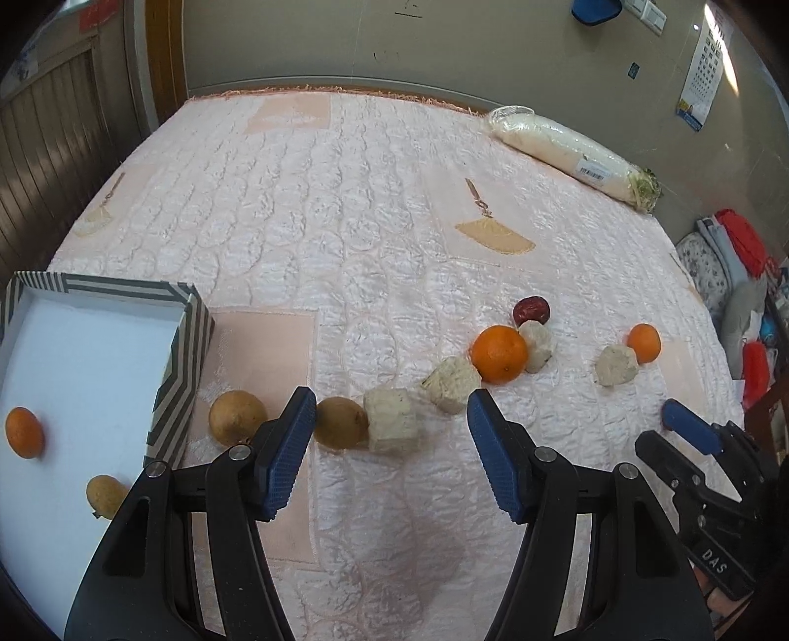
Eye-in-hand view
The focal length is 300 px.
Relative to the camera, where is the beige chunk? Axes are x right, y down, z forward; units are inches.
(0.1, 1.8, 5.4)
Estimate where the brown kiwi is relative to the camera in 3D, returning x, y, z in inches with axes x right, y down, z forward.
(-0.8, 1.7, 4.9)
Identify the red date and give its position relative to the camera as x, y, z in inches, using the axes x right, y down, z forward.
(3.6, -0.3, 7.2)
